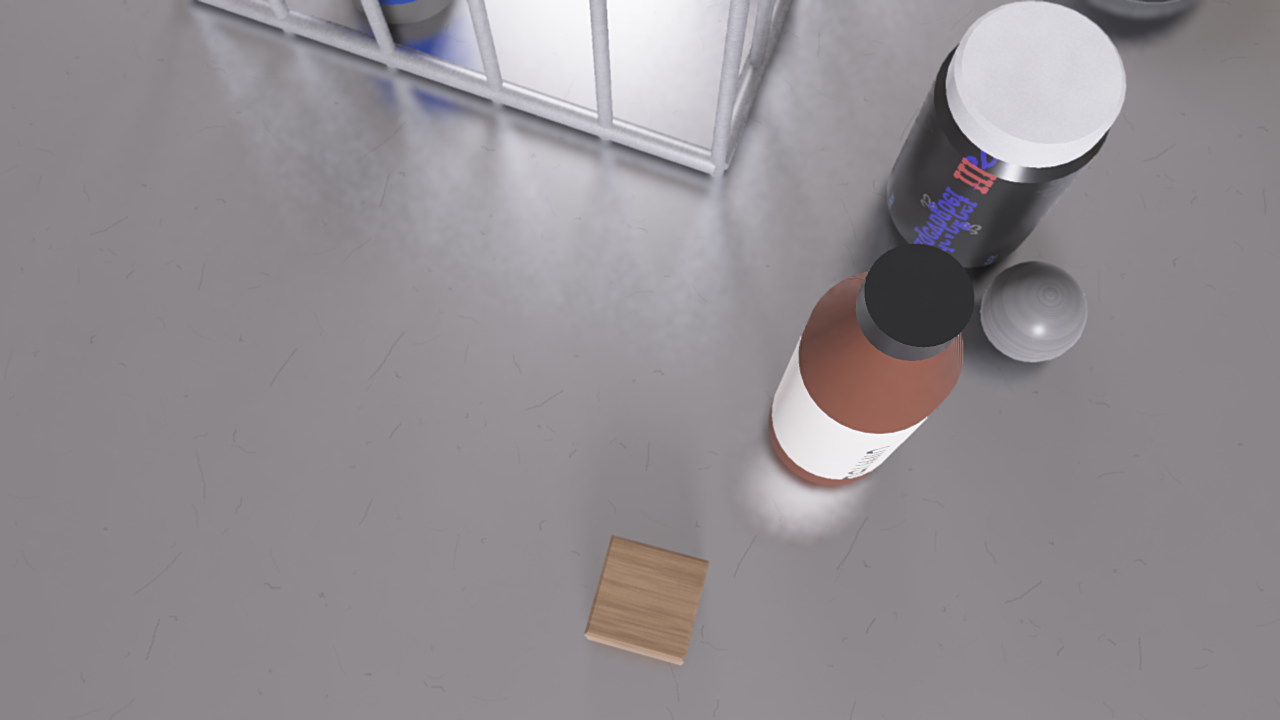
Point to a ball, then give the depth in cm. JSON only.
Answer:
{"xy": [1033, 311], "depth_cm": 43.1}

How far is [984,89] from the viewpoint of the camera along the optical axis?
381mm

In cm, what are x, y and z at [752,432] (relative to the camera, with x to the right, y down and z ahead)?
(4.5, 2.9, 45.7)

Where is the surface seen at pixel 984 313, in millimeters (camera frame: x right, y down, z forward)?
(136, -18, 448)

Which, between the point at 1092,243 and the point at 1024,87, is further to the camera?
the point at 1092,243

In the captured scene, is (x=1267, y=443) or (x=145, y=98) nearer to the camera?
(x=1267, y=443)

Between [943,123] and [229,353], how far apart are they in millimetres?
294

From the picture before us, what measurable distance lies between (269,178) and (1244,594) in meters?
0.429

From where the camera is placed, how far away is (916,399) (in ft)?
1.115

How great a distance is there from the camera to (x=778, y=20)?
0.498 meters

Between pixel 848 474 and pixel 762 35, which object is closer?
pixel 848 474

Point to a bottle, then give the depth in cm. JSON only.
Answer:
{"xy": [872, 364], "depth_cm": 32.9}

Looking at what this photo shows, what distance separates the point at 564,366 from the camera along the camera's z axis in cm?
46.5

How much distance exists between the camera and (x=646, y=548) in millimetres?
407

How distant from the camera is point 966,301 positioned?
31.0cm

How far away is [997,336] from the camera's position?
0.444 metres

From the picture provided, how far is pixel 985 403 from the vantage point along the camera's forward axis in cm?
46.0

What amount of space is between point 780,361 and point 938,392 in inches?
4.98

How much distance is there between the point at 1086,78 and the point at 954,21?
141mm
